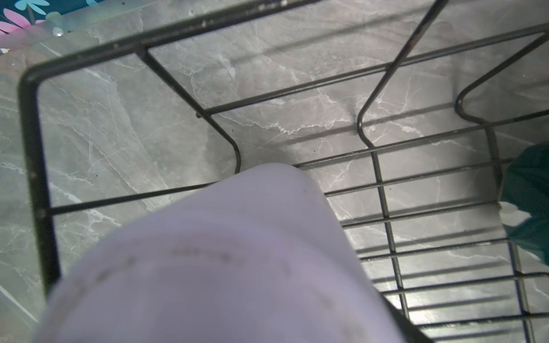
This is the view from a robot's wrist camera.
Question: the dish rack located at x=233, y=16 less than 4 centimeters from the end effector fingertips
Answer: No.

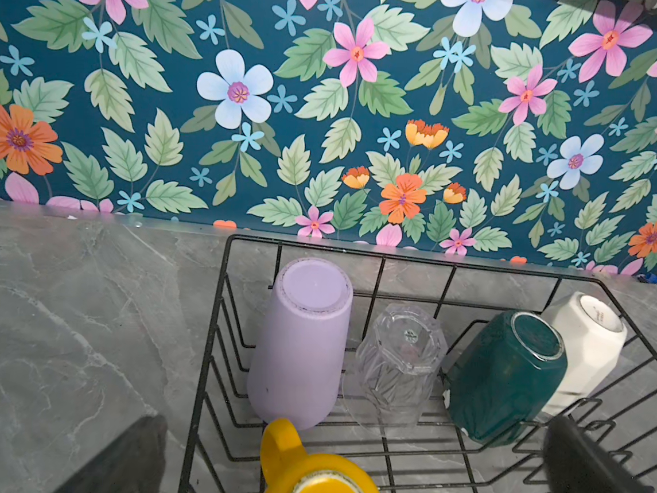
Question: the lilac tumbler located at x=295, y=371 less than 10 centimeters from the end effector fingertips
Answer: No.

